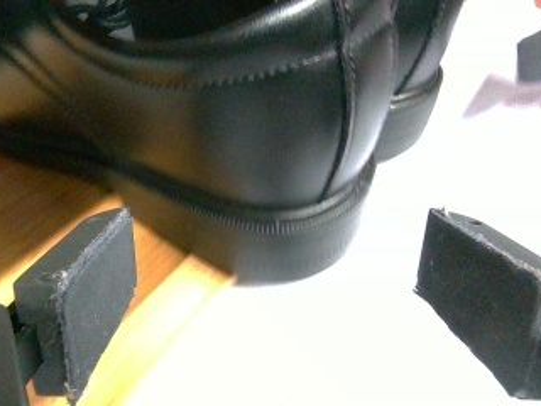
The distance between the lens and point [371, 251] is 0.17 m.
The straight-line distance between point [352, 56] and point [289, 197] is 0.05 m.
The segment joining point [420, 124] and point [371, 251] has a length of 0.08 m.
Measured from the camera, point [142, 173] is 0.14 m away.
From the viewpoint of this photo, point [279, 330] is 0.14 m away.
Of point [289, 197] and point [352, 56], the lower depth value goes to point [352, 56].
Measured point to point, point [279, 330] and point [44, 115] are 0.13 m apart.
